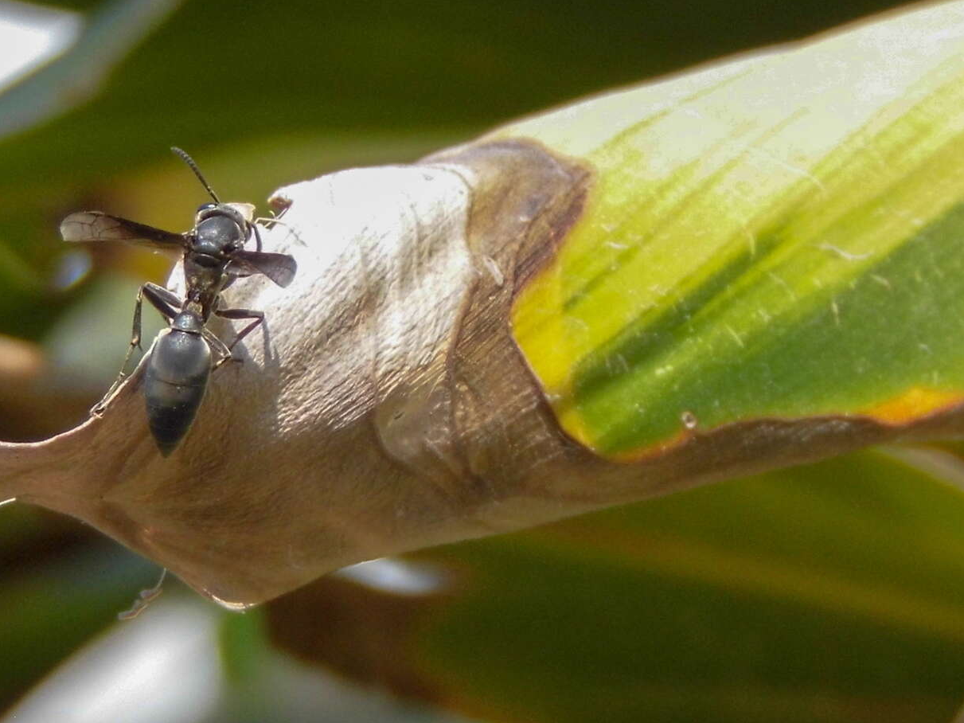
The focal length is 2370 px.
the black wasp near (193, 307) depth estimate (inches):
6
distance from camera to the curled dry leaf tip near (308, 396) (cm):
14
